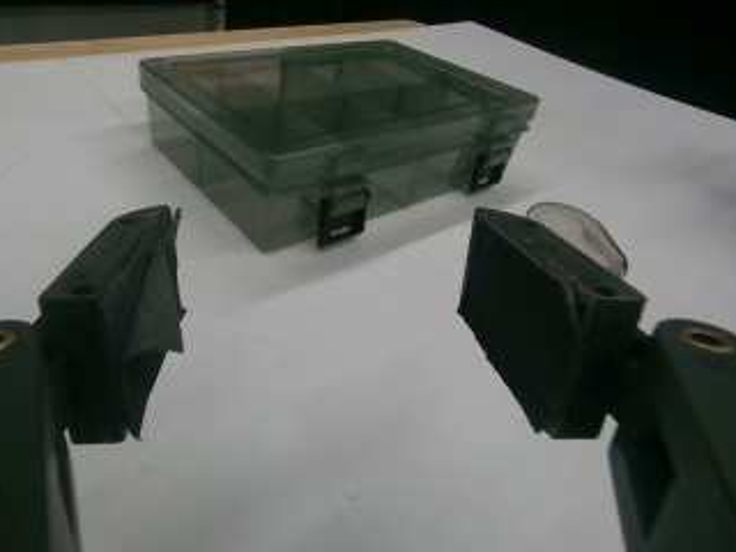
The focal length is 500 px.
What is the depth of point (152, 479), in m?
0.145
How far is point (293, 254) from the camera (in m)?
0.235
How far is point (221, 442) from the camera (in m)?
0.157
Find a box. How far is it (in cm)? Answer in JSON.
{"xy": [318, 134], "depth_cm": 22.3}
